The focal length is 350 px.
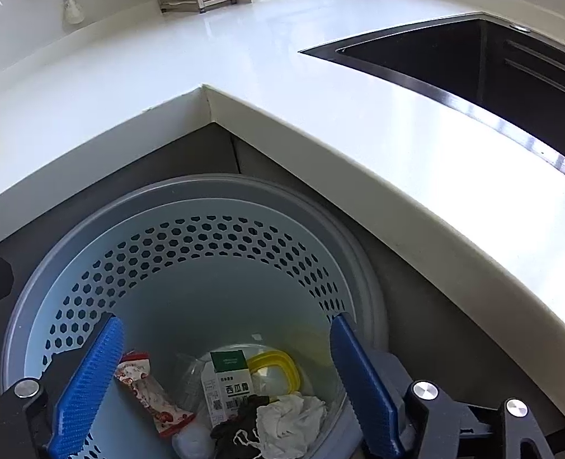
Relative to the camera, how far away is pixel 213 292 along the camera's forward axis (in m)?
0.36

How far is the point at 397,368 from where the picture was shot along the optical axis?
3.39 inches

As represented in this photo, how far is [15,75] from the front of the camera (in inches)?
20.60

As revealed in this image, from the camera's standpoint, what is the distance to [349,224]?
0.717ft

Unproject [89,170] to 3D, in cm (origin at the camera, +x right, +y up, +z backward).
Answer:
(-14.8, 4.8, -23.4)

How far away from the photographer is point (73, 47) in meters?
0.58

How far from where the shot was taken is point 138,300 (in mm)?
323

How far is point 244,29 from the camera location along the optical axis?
0.38 m

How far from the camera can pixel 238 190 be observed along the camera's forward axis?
0.878ft

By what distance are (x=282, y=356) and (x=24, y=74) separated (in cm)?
75.6

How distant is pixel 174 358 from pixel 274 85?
0.34 meters

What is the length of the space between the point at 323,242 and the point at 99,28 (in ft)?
2.38

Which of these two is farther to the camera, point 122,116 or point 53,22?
point 53,22

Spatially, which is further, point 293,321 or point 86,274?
point 293,321

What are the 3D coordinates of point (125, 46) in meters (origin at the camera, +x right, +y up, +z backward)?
(-0.236, 0.296, -0.449)

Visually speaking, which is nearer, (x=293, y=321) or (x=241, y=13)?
(x=293, y=321)

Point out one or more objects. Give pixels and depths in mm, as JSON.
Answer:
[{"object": "red wrapper", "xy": [149, 393], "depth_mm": 309}, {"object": "dark wad", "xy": [245, 445], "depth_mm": 286}, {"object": "small carton", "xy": [226, 386], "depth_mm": 341}, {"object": "sink", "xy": [475, 65], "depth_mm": 448}, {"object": "perforated basket", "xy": [201, 249], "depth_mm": 321}, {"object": "yellow lid", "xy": [276, 370], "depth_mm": 399}]

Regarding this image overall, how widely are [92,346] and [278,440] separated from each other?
0.827ft
